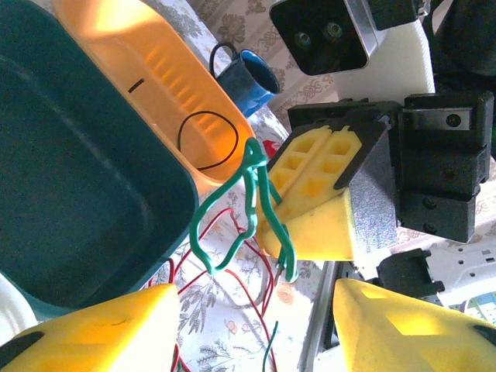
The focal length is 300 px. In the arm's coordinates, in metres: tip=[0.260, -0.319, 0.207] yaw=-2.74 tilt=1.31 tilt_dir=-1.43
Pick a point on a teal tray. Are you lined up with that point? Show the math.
Teal tray: pixel (69, 178)
Where the gripper would land if lowered straight down: below the picture
Gap right in the picture ≈ -0.053 m
Gap up in the picture ≈ 0.145 m
Picture right, in the arm's axes = (cos(yaw), sin(yaw)) = (cos(-2.74), sin(-2.74)) = (-0.920, -0.391)
Picture up, in the arm's axes = (-sin(yaw), cos(yaw)) = (0.391, -0.920)
Move = gap right × picture right + gap up × picture up = -0.053 × (-0.920, -0.391) + 0.145 × (0.391, -0.920) = (0.105, -0.113) m
Target = tip + move = (0.260, -0.319) + (0.105, -0.113) = (0.365, -0.432) m
Distance to move = √(0.105² + (-0.113)²) = 0.154 m
Lined up (within 0.02 m)? 0.154 ≥ 0.02, so no
